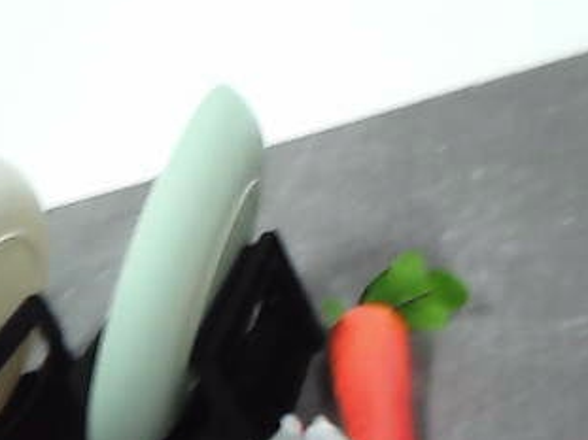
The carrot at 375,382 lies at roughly 15.5 inches from the camera.
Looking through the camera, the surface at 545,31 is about 28.5 inches away.
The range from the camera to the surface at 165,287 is 13.6 inches.
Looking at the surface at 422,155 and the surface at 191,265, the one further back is the surface at 422,155.
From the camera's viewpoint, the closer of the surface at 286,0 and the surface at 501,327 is the surface at 501,327.
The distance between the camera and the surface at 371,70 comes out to 30.2 inches.
